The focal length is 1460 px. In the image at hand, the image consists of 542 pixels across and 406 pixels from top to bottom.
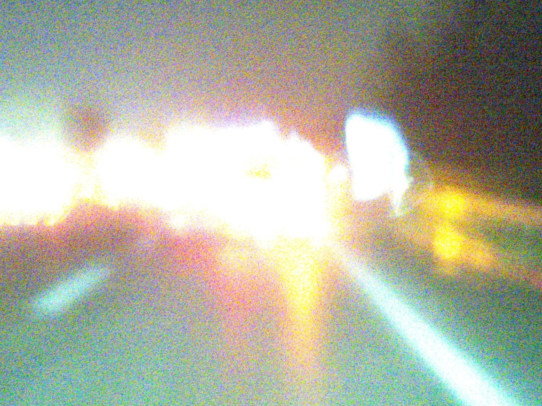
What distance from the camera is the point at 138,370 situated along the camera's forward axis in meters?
11.1

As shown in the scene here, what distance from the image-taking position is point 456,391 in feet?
32.9

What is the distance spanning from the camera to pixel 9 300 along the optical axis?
16.6 m

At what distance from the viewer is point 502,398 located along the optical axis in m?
9.68

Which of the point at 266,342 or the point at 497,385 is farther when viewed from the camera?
the point at 266,342

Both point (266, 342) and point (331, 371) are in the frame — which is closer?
point (331, 371)

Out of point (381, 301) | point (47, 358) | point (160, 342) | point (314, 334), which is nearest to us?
point (47, 358)

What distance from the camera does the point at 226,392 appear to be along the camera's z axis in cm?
967

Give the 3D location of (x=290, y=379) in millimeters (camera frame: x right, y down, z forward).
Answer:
(140, 1259, 10471)

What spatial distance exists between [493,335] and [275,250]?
1361cm

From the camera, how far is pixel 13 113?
49773 mm

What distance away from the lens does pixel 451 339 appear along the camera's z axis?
13.0 m

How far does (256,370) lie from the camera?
10948mm

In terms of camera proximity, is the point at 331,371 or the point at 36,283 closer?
the point at 331,371

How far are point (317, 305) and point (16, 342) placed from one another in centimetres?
428

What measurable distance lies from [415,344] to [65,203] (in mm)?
38102

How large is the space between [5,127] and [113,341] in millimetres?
38328

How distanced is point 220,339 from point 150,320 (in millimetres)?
2399

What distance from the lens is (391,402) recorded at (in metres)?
9.55

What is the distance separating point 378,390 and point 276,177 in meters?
16.8

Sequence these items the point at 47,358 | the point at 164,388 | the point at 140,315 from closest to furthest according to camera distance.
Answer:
the point at 164,388, the point at 47,358, the point at 140,315

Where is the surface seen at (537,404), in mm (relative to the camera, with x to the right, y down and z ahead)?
(1728, 1297, 9475)

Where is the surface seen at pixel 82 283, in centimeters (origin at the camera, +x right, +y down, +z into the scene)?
(-229, 97, 1782)
